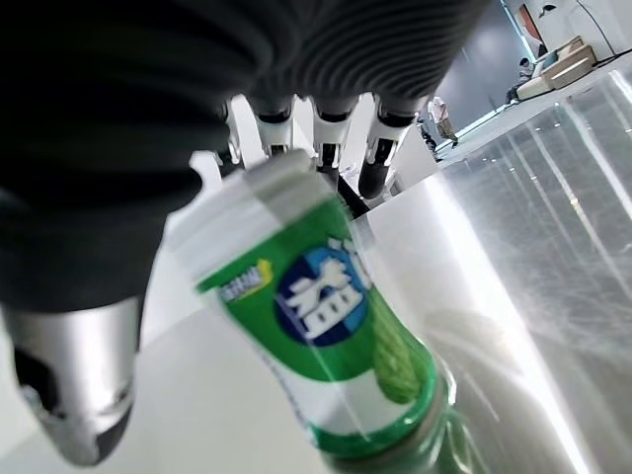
What depth does the camera see point (279, 324) at, in centimetres? Tell me briefly.
Measured from the camera, point (279, 324) is 9.2 cm away.
Distance between point (293, 186) and point (333, 391) please
(in centimetres) Tell me briefly.
The 3D distance between point (293, 186) and point (333, 391) comes to 6.3 cm.
At what distance from the camera does point (325, 61) appear, in centimetres? Tell me briefly.
The camera sees point (325, 61) at a depth of 7.1 cm.
Camera-to-point (293, 186) range, in centimetres? Tell me briefly.
Along the camera's viewing axis, point (293, 186) is 9.3 cm out.
Quick one: point (563, 395) or point (279, 280), which is farther out from the camera? Tell me briefly.
Looking at point (279, 280) and point (563, 395), the one further back is point (563, 395).
How far back from the lens is point (113, 75), in centimetres? Tell me briefly.
The range from the camera to point (113, 75) is 4.3 cm.
